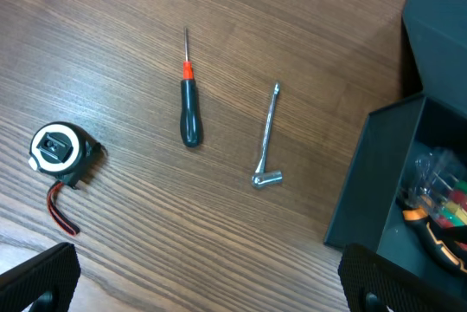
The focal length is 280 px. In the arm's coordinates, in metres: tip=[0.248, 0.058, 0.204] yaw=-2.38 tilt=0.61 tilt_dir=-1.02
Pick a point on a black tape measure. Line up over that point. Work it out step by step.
Black tape measure: at (60, 151)
Where the gripper would land: (180, 213)
Error right in the picture ≈ -0.116 m
Error up in the picture ≈ 0.059 m
Picture right, in the arm's axes = (cos(yaw), sin(yaw)) = (cos(-2.38), sin(-2.38)) = (-0.724, -0.690)
Picture up, in the arm's axes = (-sin(yaw), cos(yaw)) = (0.690, -0.724)
Move = error right × picture right + error up × picture up = -0.116 × (-0.724, -0.690) + 0.059 × (0.690, -0.724) = (0.125, 0.037) m
New position = tip + move = (0.248, 0.058) + (0.125, 0.037) = (0.373, 0.095) m
Distance to move = √(0.125² + 0.037²) = 0.130 m
Lined up to begin with (within 0.02 m)? 0.130 ≥ 0.02, so no
